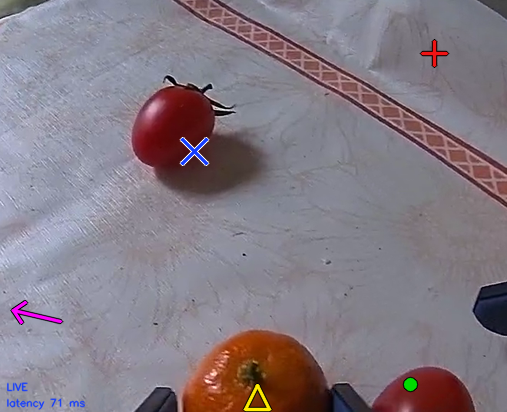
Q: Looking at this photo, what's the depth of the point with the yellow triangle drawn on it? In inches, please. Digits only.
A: 5.1
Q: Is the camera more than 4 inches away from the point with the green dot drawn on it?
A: yes
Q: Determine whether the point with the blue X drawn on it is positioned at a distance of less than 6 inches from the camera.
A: no
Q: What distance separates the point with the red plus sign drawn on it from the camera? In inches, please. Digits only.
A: 9.4
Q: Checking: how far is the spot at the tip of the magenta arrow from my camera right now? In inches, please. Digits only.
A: 7.5
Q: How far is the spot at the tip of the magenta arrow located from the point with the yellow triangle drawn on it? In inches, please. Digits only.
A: 4.2
